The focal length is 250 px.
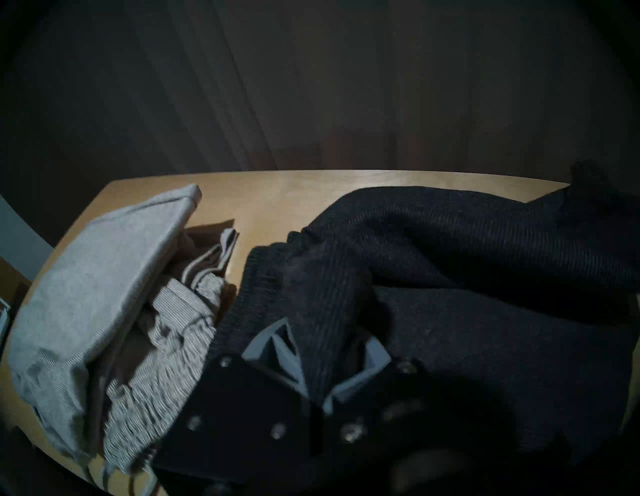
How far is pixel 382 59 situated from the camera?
0.572m

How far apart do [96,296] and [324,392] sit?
213mm

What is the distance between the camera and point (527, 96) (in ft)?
1.641

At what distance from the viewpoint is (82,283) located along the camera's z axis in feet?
0.603

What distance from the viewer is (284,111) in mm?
778

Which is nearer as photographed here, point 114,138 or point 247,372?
point 247,372

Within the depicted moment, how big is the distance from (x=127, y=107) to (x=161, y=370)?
1.239 m

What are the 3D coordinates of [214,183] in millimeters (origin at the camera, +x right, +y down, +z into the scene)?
(-147, -91, 342)

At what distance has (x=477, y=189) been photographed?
221mm

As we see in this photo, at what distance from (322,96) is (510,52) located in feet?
1.703

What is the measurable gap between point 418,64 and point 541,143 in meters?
0.428

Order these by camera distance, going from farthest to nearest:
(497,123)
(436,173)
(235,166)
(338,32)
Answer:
1. (235,166)
2. (497,123)
3. (338,32)
4. (436,173)

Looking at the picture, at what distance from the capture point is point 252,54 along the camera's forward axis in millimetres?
647

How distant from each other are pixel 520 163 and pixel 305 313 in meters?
0.900

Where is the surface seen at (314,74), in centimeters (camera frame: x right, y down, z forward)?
(-0.7, -49.8, 65.6)

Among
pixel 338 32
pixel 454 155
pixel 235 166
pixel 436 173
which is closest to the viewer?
pixel 436 173

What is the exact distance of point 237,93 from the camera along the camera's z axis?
0.761m

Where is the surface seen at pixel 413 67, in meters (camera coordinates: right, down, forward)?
(0.251, -0.465, 0.564)

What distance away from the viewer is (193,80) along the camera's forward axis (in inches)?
29.39

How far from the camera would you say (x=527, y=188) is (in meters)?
0.208

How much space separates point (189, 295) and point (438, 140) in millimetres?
801

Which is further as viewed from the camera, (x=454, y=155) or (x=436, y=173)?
(x=454, y=155)

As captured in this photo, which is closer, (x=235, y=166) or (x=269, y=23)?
(x=269, y=23)
